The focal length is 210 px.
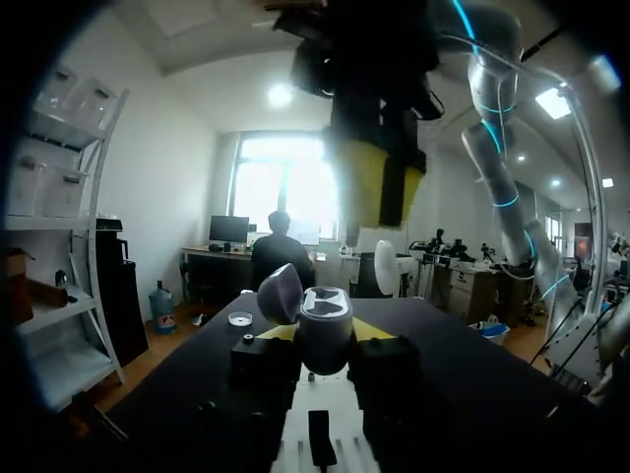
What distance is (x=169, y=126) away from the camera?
1.53 m

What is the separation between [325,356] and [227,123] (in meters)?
3.31

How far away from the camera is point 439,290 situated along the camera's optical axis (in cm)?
205.1

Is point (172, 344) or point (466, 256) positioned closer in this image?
point (172, 344)

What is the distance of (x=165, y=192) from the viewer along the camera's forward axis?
1.73 meters

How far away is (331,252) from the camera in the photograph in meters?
2.78

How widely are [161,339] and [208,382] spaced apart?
1744 millimetres

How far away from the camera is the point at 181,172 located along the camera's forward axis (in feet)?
6.45

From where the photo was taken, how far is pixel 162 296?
137.8 centimetres

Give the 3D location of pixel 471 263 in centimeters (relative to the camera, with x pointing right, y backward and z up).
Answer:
(145.0, -167.0, -22.1)

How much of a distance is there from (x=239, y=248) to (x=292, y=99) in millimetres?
1931

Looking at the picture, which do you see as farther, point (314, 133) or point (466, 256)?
point (314, 133)

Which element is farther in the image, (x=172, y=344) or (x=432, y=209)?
(x=432, y=209)

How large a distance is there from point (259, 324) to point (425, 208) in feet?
10.04

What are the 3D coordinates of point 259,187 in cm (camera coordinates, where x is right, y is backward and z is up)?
(-98.0, -295.5, 80.7)

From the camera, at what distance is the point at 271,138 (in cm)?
289.8

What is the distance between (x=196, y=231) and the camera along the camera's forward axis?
8.125 ft

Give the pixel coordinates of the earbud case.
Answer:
(326,320)
